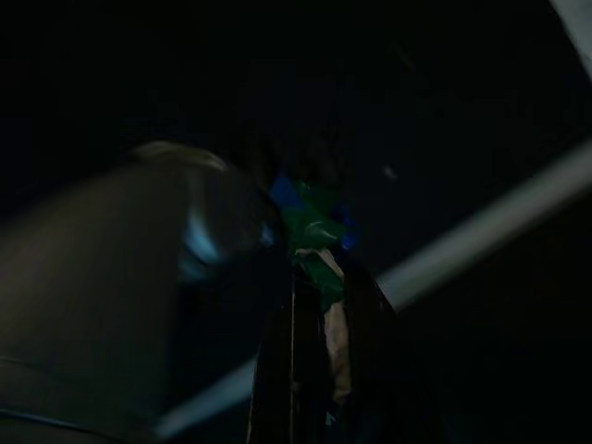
[request] how far is the surface at [461, 247] from the surface at [354, 384] in real life
[cm] Leave out the unit.
[reply] 58.4
[request] Quick one: depth of the surface at [351, 352] (cm)? Leave out the unit.
[reply] 7.2
[request] Is the surface at [461, 247] at a shallower depth than the surface at [354, 384]? (yes/no)
[reply] no
